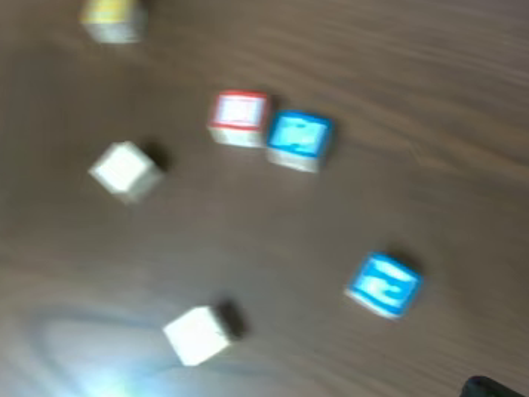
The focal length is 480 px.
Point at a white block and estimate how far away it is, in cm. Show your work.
Pixel: (197, 332)
Edges: (175, 349), (221, 321)
Apparent size = √((221 - 175)² + (349 - 321)²) = 54 px
Physical size ≈ 3.6 cm
Distance from the camera = focal length × physical size / apparent size = 480 × 3.6 / 54 = 32.0 cm
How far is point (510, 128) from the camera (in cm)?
33.2
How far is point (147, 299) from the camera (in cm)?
36.1
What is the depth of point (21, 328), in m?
0.378
